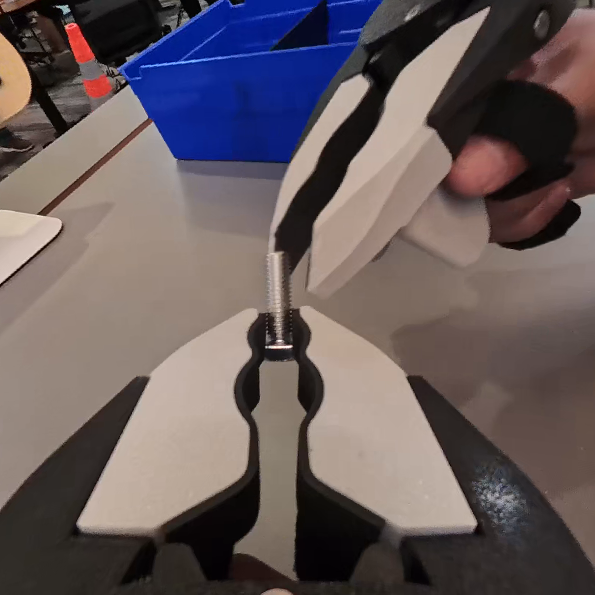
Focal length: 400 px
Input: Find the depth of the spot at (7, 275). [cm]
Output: The depth is 38.8 cm.
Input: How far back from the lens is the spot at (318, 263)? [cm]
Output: Approximately 12.5 cm.
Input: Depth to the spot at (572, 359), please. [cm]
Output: Close to 21.0 cm.
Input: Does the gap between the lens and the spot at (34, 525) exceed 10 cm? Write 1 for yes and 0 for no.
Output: 0
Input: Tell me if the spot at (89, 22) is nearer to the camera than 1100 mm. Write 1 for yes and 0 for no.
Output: 0
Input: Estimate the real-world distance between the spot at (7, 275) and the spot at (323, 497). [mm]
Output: Somewhere around 439 mm.
